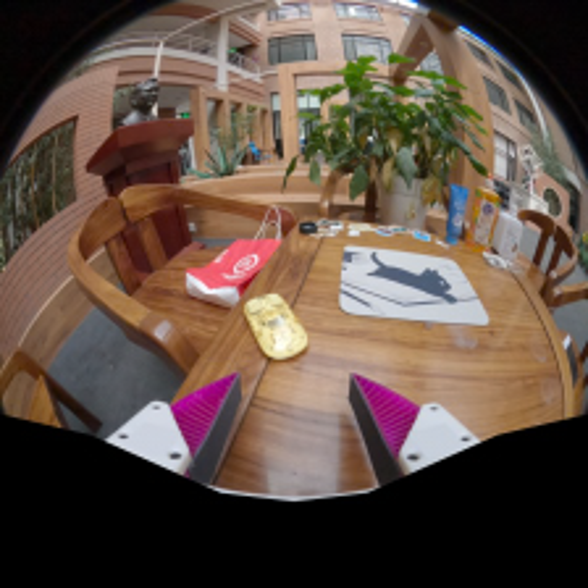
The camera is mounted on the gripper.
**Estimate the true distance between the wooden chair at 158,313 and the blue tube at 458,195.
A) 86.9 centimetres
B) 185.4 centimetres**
A

